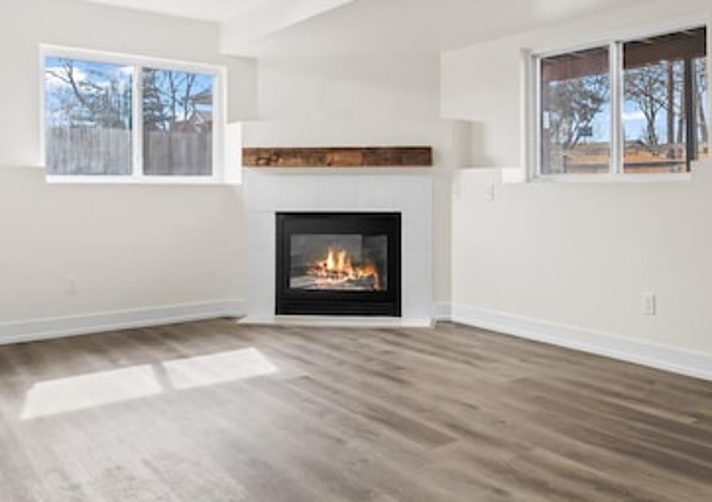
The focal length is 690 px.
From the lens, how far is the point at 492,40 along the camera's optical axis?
17.2 ft

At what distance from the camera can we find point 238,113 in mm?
6051

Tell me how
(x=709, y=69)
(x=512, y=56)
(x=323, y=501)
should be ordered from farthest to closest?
(x=512, y=56)
(x=709, y=69)
(x=323, y=501)

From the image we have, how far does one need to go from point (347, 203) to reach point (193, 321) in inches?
61.9

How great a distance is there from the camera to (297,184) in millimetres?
5806

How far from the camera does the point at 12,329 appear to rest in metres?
5.07

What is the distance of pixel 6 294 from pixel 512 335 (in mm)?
3610

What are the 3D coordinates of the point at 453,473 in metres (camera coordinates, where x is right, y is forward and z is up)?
(0.37, 2.60, -0.84)

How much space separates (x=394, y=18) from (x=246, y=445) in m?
2.96

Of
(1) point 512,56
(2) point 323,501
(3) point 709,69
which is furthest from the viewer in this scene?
(1) point 512,56

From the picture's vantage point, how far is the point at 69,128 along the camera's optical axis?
537cm

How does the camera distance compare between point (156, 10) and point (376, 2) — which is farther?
point (156, 10)

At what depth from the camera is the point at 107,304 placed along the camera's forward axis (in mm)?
5449

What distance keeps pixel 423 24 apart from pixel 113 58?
2.47 meters

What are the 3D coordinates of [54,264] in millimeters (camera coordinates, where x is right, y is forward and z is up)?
(-2183, 5210, -96)

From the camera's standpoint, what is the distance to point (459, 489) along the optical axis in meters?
2.47

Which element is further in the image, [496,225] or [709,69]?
[496,225]

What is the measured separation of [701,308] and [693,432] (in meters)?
1.16

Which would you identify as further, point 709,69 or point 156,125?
point 156,125

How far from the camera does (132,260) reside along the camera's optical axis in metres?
5.54

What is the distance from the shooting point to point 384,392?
3.66 m

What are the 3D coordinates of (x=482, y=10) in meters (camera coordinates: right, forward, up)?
(0.82, 4.36, 1.54)

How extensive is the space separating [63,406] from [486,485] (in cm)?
220
